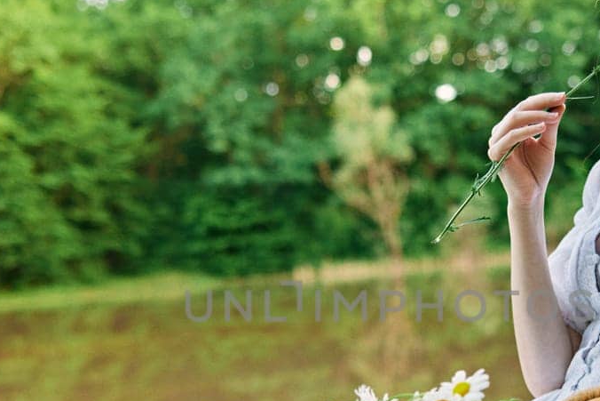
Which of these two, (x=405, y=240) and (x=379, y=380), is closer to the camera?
(x=379, y=380)

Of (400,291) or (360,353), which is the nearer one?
(360,353)

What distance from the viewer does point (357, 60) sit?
61.9 feet

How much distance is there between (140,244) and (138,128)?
7.27 feet

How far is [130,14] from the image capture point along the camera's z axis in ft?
64.9

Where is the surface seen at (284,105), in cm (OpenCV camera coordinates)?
(-26, -171, 1898)

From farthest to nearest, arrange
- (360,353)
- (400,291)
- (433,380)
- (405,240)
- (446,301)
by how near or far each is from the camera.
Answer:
(405,240) > (400,291) > (446,301) > (360,353) > (433,380)

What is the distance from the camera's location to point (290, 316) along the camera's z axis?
9021 mm

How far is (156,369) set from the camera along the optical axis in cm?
601

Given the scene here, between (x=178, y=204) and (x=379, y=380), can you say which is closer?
(x=379, y=380)

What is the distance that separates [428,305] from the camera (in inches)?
339

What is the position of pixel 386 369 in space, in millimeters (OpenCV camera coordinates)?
(430, 838, 5013)

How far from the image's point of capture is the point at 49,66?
56.6 feet

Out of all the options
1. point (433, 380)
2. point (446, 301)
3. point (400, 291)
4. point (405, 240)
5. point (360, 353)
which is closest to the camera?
point (433, 380)

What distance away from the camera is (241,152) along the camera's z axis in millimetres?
17734

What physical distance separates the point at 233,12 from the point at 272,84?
4.71 ft

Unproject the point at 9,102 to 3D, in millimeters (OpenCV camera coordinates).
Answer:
(-4660, -1540, 17159)

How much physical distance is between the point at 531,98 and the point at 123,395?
414cm

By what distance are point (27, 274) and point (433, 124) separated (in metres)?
6.99

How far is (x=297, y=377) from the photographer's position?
16.7ft

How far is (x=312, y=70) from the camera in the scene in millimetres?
18773

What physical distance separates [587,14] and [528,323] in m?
16.9

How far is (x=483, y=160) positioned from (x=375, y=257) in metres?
2.45
